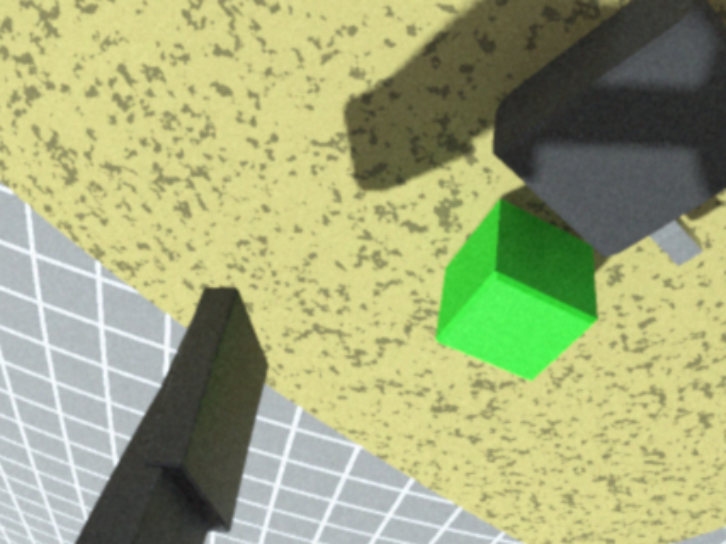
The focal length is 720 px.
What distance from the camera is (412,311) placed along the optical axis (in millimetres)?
181

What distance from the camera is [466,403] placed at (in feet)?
0.669

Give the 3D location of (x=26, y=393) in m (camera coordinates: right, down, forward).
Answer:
(-0.130, 0.046, 0.254)

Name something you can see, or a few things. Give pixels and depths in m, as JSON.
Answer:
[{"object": "charger", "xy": [646, 124], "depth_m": 0.109}, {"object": "block", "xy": [517, 293], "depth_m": 0.135}]

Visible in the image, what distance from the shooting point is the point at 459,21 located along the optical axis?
0.409 ft

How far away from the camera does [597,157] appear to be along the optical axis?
0.378ft

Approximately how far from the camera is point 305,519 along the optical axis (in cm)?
27.9

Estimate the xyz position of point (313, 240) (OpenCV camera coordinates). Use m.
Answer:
(-0.012, -0.007, 0.170)

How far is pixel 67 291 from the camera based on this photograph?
204 mm

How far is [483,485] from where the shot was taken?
9.27 inches

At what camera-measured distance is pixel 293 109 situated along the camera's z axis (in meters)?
0.145
